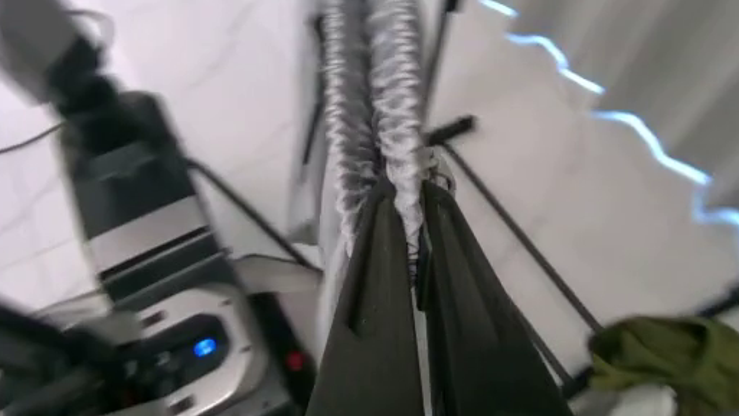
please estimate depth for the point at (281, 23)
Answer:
About 1615 mm.
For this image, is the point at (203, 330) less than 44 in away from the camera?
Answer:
yes
